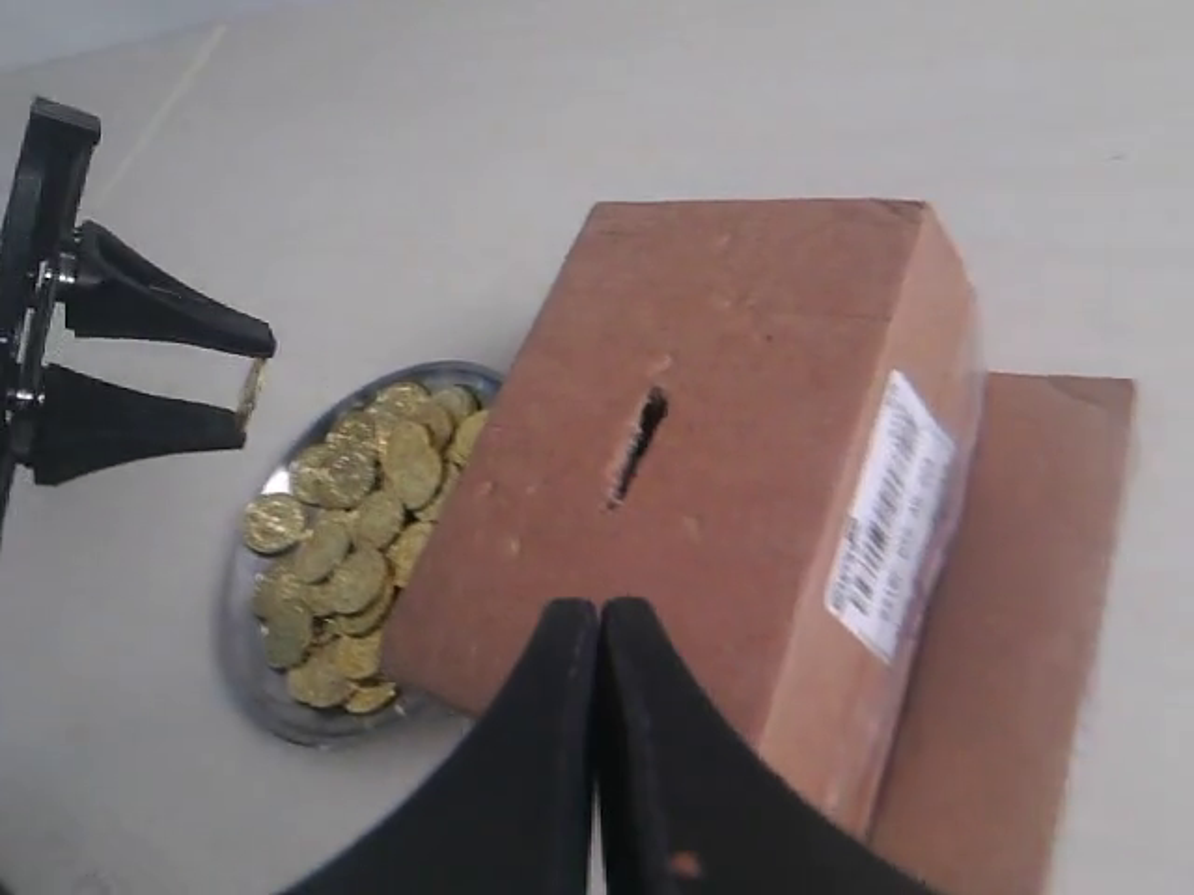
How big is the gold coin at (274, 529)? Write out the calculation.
True size ~ 3.3 cm
Endpoints: (274, 495), (274, 552)
Size in pixels = 552 - 495 = 57 px
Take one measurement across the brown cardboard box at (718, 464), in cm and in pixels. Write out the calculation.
True size ~ 14.9 cm
Endpoints: (501, 396), (929, 530)
Size in pixels = sqrt((929 - 501)**2 + (530 - 396)**2) = 448 px
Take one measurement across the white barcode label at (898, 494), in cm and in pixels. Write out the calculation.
True size ~ 7.4 cm
Endpoints: (857, 635), (924, 406)
Size in pixels = sqrt((924 - 857)**2 + (635 - 406)**2) = 239 px
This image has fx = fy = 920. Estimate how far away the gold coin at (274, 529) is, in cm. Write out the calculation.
Depth = focal length * true size / size in pixels = 920 * 3.3 / 57 = 53.3 cm
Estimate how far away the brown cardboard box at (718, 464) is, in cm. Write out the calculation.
Depth = focal length * true size / size in pixels = 920 * 14.9 / 448 = 30.6 cm
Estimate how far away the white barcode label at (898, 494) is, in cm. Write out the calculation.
Depth = focal length * true size / size in pixels = 920 * 7.4 / 239 = 28.5 cm
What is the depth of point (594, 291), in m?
0.335
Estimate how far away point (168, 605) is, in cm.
52.8
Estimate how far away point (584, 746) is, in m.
0.084
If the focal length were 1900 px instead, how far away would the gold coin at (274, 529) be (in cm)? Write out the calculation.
Depth = focal length * true size / size in pixels = 1900 * 3.3 / 57 = 110.0 cm
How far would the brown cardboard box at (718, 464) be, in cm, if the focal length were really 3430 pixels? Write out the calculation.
Depth = focal length * true size / size in pixels = 3430 * 14.9 / 448 = 114.1 cm
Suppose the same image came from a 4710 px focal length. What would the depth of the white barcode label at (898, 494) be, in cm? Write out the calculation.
Depth = focal length * true size / size in pixels = 4710 * 7.4 / 239 = 145.8 cm
